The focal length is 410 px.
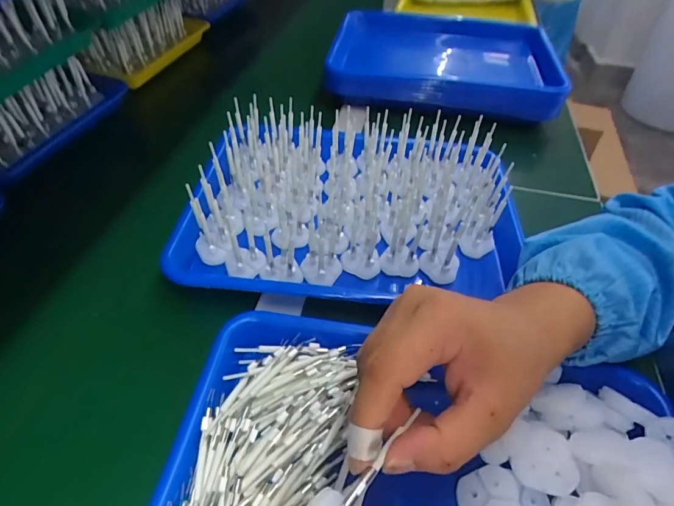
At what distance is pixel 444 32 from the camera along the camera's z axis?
715 millimetres

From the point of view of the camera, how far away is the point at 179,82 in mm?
721

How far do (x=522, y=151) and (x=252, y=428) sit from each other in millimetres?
487

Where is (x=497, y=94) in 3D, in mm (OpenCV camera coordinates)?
(211, -208, 540)

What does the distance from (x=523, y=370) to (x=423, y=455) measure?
0.237 ft

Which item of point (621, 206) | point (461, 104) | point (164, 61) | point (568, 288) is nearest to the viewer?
point (568, 288)

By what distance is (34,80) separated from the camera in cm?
47.2

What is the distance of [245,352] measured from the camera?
0.316m

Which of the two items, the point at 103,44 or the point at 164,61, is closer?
the point at 103,44

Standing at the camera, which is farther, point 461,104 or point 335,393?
point 461,104

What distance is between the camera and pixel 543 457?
26.0 cm

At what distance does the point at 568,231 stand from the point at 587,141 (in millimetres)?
1021

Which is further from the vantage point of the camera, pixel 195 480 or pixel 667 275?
pixel 667 275

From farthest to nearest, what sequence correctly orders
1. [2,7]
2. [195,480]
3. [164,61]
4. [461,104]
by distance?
1. [164,61]
2. [461,104]
3. [2,7]
4. [195,480]

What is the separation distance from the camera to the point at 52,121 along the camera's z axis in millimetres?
501

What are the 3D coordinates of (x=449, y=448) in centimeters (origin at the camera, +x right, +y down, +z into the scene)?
(5.2, 9.1, 19.1)

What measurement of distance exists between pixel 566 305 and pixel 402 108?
403 millimetres

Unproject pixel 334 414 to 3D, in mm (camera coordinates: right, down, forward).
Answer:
(-2, 112, 284)

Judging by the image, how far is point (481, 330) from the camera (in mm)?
211

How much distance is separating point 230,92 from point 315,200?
0.482 metres

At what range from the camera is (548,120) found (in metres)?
0.578

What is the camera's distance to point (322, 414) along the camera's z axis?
28.2cm

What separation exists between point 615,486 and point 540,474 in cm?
4.0
